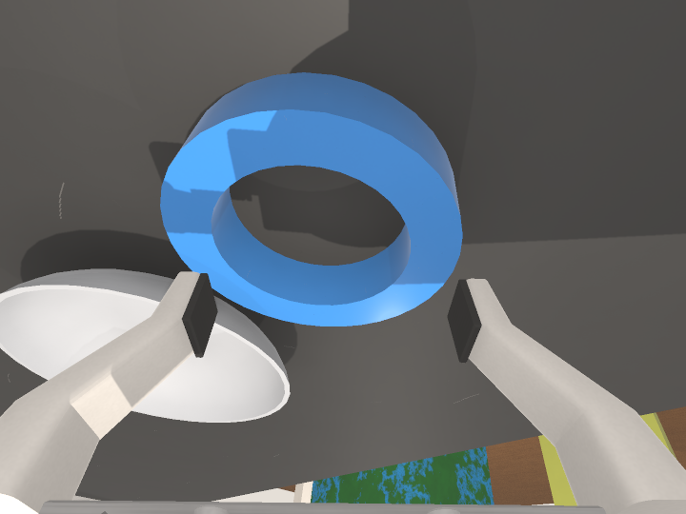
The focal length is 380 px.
Which has the lower depth value, the surface at (431, 175) or the surface at (449, 296)? Answer in a sentence.
Of the two, the surface at (431, 175) and the surface at (449, 296), the one nearest the camera is the surface at (431, 175).
Can you tell how far the bowl at (99, 318) is from the camera? Answer in a sentence.
Looking through the camera, the bowl at (99, 318) is about 24.3 cm away.
Which is at a greater distance from the camera, the surface at (168, 149) or the surface at (90, 334)? Answer in a sentence.
From the camera's viewpoint, the farther of the surface at (168, 149) and the surface at (90, 334) is the surface at (90, 334).
Quick one: depth of the surface at (75, 111)? Answer in a sentence.
From where the picture was taken, the surface at (75, 111) is about 14.0 cm away.
Judging from the image, how far is the surface at (504, 108) from the surface at (168, 149)? Answer in a sentence.
In the real scene, the surface at (504, 108) and the surface at (168, 149) are separated by 12.3 cm, point to point.
Estimate the distance between the camera and the surface at (119, 78). Answer in a sentence.
From the lens, the surface at (119, 78) is about 12.9 cm away.
does the surface at (504, 108) sit further than 8.9 cm away from the lens
Return a boolean.
true
